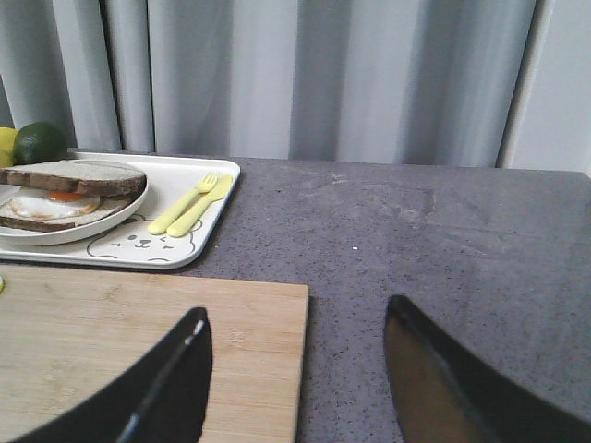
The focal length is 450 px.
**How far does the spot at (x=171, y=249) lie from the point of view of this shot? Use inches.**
19.4 inches.

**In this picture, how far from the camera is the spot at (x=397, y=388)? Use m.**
0.104 meters.

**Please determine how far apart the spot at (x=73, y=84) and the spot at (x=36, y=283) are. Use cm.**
41.3 centimeters.

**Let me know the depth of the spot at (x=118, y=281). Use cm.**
42.1 centimeters.

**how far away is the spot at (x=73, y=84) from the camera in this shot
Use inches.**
28.2 inches.

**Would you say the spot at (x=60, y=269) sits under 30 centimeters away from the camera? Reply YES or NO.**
NO.

